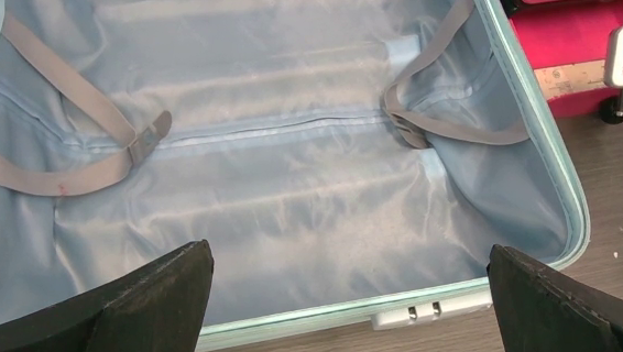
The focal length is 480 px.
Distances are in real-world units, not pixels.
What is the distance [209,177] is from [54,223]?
0.130m

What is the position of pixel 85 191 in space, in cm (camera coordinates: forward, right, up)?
(42.0, -19.0, -1.4)

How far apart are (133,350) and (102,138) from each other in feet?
1.292

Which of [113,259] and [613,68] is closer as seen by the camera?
[613,68]

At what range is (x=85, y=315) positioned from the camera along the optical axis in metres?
0.090

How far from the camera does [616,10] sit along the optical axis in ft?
1.750

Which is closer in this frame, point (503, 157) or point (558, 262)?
point (558, 262)

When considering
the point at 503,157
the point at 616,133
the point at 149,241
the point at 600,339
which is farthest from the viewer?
the point at 616,133

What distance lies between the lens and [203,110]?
485mm

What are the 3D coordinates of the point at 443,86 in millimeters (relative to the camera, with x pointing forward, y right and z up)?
(460, 130, 88)

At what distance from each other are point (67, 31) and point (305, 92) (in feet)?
0.785

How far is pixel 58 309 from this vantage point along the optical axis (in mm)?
96

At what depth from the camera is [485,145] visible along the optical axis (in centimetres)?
40.0

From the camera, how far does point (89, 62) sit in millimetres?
500

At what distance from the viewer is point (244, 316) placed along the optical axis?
15.53 inches

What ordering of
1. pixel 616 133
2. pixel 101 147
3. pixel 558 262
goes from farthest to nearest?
pixel 616 133, pixel 101 147, pixel 558 262

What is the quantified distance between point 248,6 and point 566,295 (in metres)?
0.515

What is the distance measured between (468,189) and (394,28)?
0.220 m

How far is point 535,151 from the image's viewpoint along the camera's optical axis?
1.156 ft

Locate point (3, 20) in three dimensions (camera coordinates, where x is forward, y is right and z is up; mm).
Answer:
(416, -249, 126)

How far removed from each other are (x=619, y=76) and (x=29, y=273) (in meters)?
0.447

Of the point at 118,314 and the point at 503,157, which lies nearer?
the point at 118,314

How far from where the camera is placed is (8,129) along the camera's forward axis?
0.393 m
